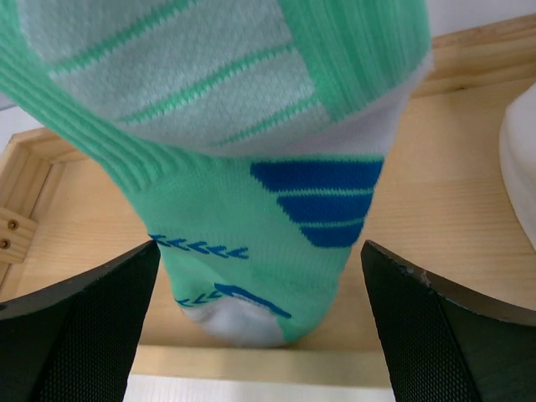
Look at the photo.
the wooden tray at pixel (x=450, y=222) sideways correction (cm) = 13 to the right
distance from fingertips to the mint green sock at pixel (x=239, y=117) (cm) = 9
the wooden tray at pixel (x=450, y=222) distance from lens (cm) = 23
